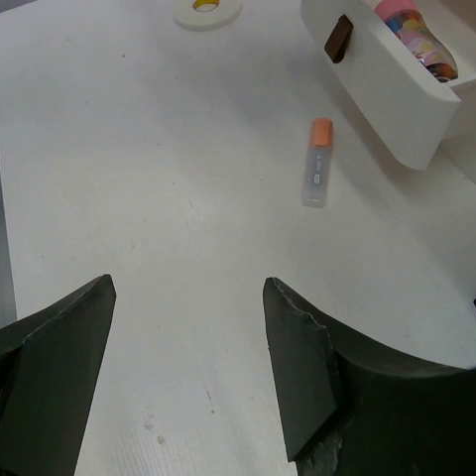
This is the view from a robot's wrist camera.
Prompt: Suppose the pink-capped bottle @ 401,15 gets nudged to the left in the picture; would it end up more centred?
Response: yes

Prompt: With col = 1 - int(2 * x / width), which index would the pink-capped bottle @ 401,15 get, column 1 or column 0?
Response: column 0

